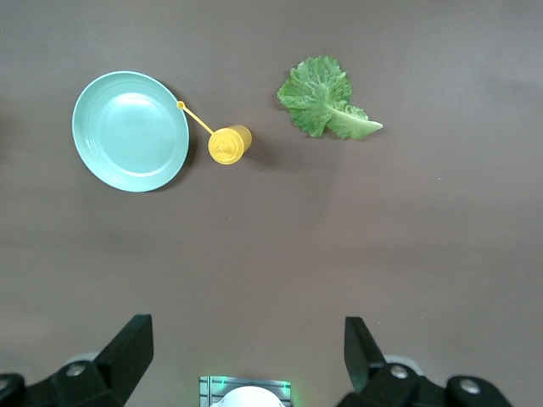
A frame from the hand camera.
You're trying to reach the lettuce leaf. Move left or right? Return JSON.
Answer: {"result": "right"}
Compute the distance along the gripper's forward axis from the finger tips to the lettuce leaf. (in cm) Return JSON.
Answer: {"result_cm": 38.9}
